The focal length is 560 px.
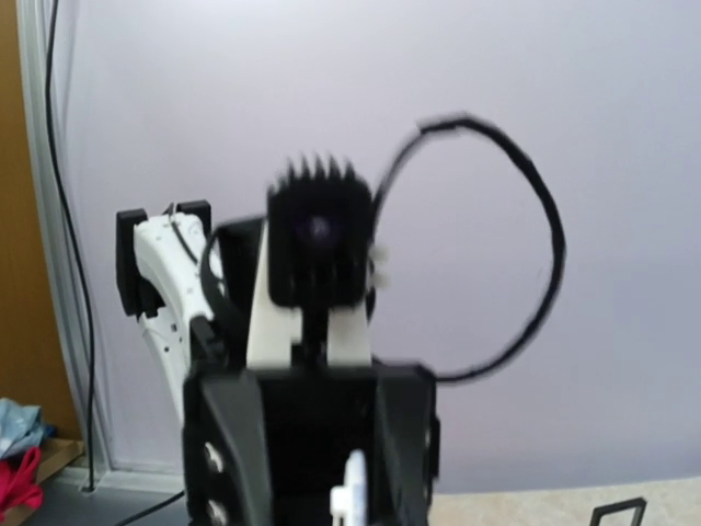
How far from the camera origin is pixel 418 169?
657 mm

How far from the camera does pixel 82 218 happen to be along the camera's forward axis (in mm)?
695

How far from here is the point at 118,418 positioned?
2.550ft

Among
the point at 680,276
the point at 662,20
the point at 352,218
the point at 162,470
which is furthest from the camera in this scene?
the point at 162,470

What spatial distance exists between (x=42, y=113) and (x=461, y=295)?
1.909 ft

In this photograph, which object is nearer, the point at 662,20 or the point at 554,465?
the point at 662,20

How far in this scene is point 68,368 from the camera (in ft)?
2.389

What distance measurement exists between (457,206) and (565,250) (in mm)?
151

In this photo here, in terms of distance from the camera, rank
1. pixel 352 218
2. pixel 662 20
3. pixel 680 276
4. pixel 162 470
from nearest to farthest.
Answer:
pixel 352 218, pixel 662 20, pixel 680 276, pixel 162 470

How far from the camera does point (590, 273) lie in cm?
68.1

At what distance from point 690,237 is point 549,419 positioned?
313mm

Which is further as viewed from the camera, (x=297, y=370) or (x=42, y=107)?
(x=42, y=107)

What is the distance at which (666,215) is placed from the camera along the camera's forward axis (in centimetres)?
65.4

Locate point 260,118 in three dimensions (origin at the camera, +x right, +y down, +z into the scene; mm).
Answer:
(-101, -172, 651)

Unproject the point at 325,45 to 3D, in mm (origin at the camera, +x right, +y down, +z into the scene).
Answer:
(-22, -253, 624)

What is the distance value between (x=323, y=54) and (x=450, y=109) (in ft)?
0.529

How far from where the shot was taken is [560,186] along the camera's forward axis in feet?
2.143

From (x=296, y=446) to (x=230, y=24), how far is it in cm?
55.6

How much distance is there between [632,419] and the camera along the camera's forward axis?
73.7 centimetres

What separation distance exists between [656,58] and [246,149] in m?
0.511

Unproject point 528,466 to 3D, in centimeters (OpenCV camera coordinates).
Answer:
(26.7, 29.5, 76.5)

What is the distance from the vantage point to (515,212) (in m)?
0.665

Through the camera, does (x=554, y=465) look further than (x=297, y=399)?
Yes
